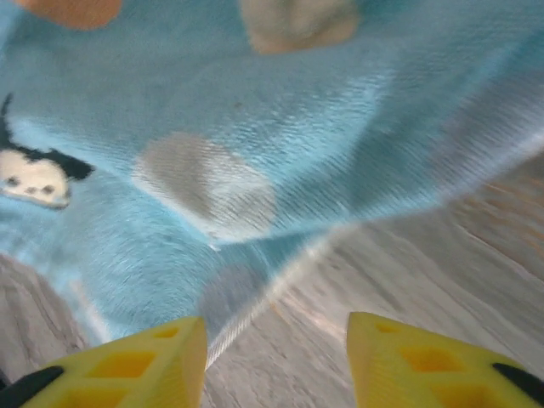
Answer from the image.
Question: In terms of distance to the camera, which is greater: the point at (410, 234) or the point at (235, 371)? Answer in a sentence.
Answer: It's the point at (235, 371).

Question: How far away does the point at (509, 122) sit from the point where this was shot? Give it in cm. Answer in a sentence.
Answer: The depth is 10.1 centimeters.

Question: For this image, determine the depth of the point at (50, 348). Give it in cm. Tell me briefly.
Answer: Depth: 22.3 centimeters.

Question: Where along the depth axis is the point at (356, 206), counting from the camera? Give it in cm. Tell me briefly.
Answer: About 10.9 centimeters.

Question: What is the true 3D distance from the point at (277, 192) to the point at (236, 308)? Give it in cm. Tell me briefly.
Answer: About 6.8 centimeters, straight-line.

